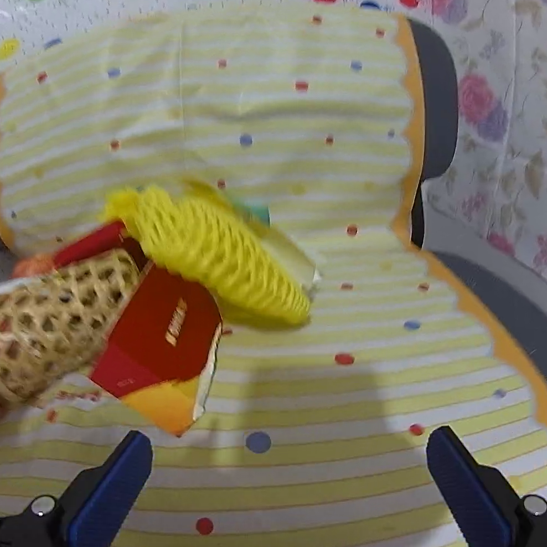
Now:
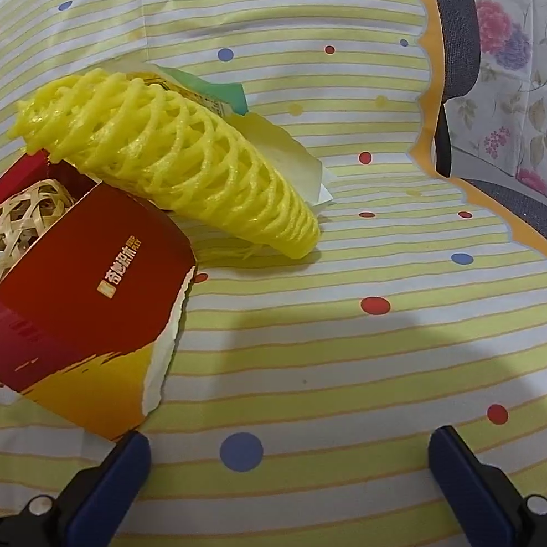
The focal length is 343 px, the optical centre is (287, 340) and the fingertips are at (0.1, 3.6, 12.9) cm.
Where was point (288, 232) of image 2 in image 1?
[289, 310]
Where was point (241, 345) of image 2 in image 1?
[255, 380]
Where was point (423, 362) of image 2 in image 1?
[372, 395]
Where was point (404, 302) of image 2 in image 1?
[364, 356]
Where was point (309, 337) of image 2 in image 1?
[300, 377]
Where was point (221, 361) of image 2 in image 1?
[243, 390]
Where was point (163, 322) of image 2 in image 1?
[204, 362]
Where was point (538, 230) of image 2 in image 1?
[481, 298]
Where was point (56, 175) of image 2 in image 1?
[127, 248]
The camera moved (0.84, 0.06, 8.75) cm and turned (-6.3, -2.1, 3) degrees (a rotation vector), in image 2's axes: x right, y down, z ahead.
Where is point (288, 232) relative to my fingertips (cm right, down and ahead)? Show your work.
Same point in image 1: (289, 310)
Lens distortion: too large to triangulate
Depth ≈ 14.7 cm
Right of the camera ≈ 0.1 cm
Down from the camera ≈ -4.8 cm
Offset = (right, down, depth) − fingertips = (0.1, -4.8, 14.7) − (0.1, 3.6, 12.9) = (0.0, -8.4, 1.8) cm
Between the fingers? no
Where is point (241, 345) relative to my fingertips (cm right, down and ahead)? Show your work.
Same point in image 1: (255, 380)
Lens distortion: small
With the camera's turn undone = (255, 380) rotated by (6.3, 2.1, -3) degrees = (269, 343)
Disparity in x = 269 − 241 = 28 px
Pixels from centre = 269 − 287 = -18 px
Depth = (focal length × move right − pixels from centre × move ahead) / disparity = (343 × 0.84 − (-18) × 8.75) / 28 = (288.12 − (-157.5)) / 28 = 445.62 / 28 = 15.9 cm
Right of the camera = (x − centre x) × depth / focal length = (241 − 287) × 15.9 / 343 = -2.1 cm
Down from the camera = (y − centre y) × depth / focal length = (345 − 340) × 15.9 / 343 = 0.2 cm
Offset = (right, down, depth) − fingertips = (-2.1, 0.2, 15.9) − (0.1, 3.6, 12.9) = (-2.2, -3.4, 3.0) cm
Between the fingers? no
